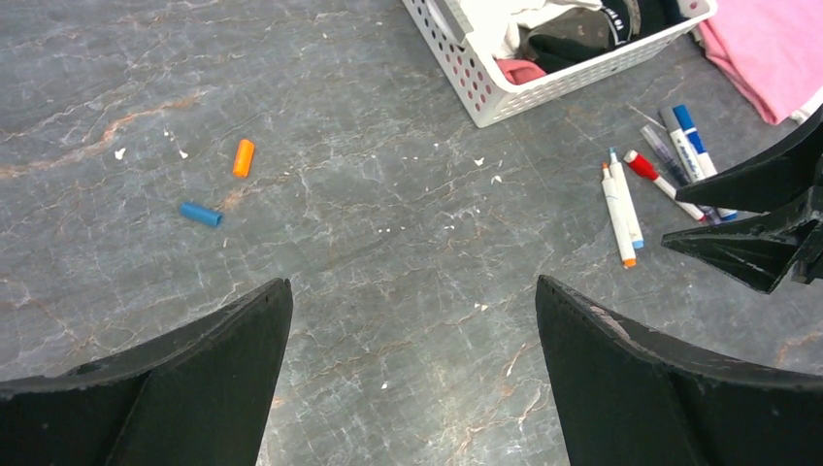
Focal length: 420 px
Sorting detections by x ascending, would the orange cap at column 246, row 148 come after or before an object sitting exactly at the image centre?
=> Before.
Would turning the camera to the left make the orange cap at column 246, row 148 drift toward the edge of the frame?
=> No.
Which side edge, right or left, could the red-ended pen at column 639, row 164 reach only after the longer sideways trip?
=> Left.
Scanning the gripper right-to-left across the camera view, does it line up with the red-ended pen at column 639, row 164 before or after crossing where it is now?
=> Before.
